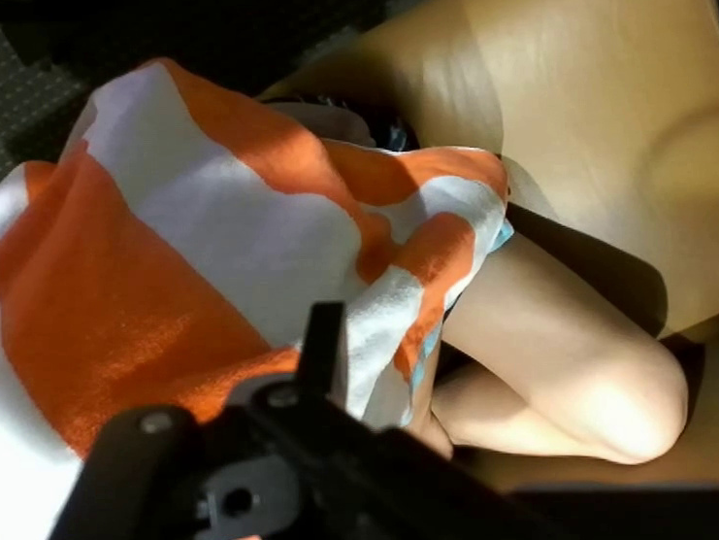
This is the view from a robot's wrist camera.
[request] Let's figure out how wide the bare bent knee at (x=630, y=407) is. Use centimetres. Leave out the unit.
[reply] 10.5
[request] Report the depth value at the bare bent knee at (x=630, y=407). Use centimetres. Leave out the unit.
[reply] 67.6
